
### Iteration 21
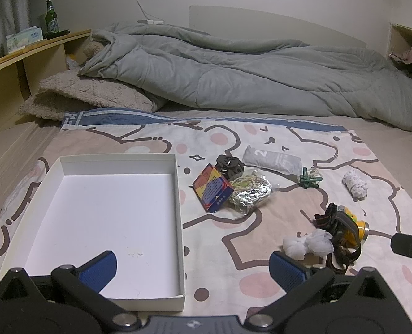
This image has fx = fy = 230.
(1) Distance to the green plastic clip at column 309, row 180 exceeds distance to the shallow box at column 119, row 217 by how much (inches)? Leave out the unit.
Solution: 3.7
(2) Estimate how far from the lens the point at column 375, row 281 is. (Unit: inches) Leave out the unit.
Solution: 2.6

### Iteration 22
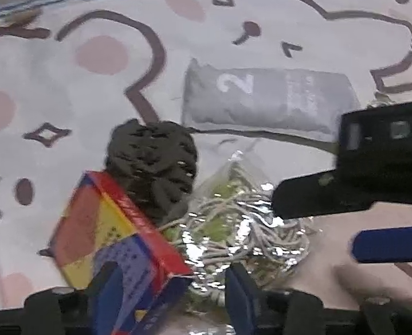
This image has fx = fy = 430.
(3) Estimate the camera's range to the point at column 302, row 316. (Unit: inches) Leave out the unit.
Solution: 3.6
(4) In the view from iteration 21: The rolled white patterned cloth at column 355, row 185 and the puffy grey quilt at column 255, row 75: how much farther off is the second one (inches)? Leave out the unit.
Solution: 14.8
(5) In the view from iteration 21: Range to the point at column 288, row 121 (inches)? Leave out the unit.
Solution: 29.4
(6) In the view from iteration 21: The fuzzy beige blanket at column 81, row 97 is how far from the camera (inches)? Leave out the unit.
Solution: 25.2
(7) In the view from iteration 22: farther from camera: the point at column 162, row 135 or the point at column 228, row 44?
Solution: point at column 228, row 44
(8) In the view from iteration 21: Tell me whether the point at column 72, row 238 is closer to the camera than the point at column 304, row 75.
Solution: yes
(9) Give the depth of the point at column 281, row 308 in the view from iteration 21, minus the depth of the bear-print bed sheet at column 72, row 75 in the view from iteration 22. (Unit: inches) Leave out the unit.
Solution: -11.4
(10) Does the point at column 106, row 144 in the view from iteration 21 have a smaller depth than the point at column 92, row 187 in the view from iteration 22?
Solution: no
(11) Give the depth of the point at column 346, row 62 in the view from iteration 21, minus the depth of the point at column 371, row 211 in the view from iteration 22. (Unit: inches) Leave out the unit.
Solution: 28.2
